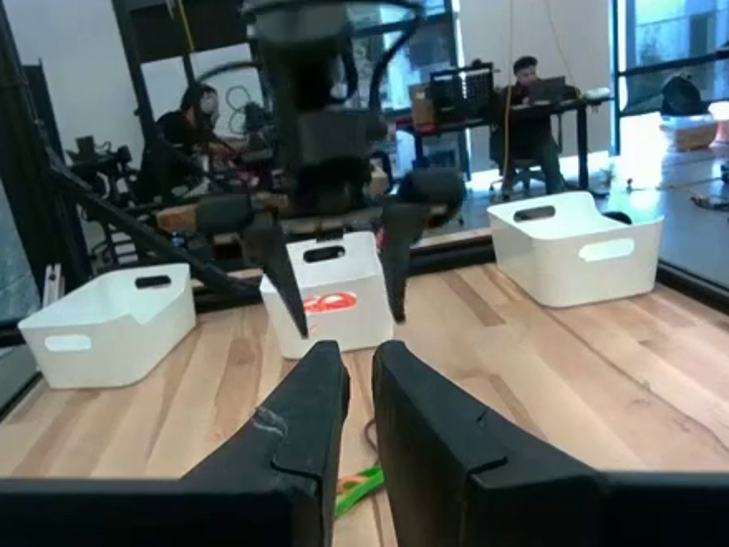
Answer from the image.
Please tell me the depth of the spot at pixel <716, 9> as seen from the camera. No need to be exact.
4064 mm

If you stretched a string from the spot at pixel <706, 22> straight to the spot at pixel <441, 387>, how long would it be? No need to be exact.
4996 mm

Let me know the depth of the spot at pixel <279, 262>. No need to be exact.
356 mm

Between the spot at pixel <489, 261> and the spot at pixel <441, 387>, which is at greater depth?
the spot at pixel <489, 261>

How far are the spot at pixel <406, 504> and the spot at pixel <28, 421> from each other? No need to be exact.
572 mm

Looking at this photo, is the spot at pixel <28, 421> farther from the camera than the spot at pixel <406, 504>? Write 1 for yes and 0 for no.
1

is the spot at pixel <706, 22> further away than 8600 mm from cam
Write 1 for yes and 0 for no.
0

